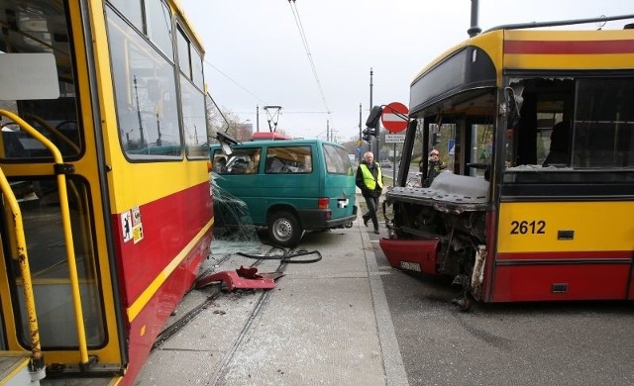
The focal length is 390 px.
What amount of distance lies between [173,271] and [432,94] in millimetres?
3523

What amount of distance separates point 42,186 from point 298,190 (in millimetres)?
4934

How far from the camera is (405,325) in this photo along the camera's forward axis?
3824 mm

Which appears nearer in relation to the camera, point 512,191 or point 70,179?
point 70,179

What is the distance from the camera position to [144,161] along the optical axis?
8.55 ft

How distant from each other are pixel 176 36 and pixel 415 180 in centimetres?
496

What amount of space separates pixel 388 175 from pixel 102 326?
3385cm

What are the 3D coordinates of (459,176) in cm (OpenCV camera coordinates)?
(183, -21, 506)

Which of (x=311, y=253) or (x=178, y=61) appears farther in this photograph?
(x=311, y=253)

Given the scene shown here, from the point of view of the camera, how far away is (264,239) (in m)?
7.71

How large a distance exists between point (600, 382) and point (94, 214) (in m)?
3.56

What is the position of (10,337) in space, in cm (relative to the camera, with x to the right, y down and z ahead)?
(-173, 81, 221)

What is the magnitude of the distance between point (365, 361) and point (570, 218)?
2.43 m

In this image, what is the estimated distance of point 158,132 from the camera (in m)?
3.08

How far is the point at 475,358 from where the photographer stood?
10.5ft

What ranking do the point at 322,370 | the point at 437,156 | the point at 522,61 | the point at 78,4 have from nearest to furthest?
the point at 78,4 < the point at 322,370 < the point at 522,61 < the point at 437,156

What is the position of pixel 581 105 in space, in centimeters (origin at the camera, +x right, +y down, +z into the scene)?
(250, -83, 371)

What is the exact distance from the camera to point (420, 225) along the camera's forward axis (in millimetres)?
5176

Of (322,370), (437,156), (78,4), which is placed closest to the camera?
(78,4)

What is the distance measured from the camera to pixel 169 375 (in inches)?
116

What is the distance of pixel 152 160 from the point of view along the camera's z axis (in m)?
2.79

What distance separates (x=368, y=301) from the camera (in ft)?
14.6

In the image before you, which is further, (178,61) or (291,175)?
(291,175)
